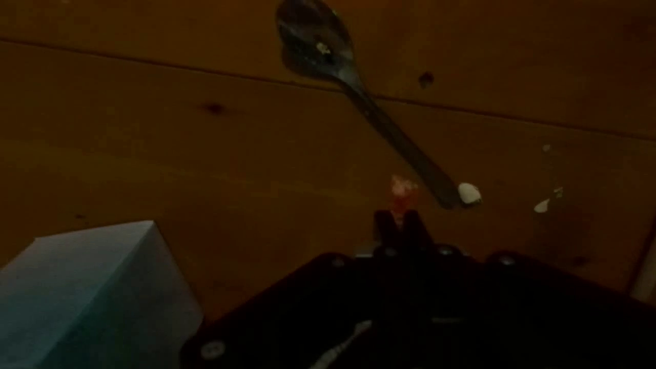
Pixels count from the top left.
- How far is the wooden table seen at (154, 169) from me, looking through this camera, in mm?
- 286 mm
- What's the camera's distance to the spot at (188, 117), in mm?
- 263 mm
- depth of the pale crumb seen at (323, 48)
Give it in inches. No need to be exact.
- 9 in
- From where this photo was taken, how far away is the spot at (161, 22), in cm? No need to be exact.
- 23 cm
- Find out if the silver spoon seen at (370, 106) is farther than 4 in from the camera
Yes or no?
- Yes
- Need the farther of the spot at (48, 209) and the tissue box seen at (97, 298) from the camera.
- The spot at (48, 209)
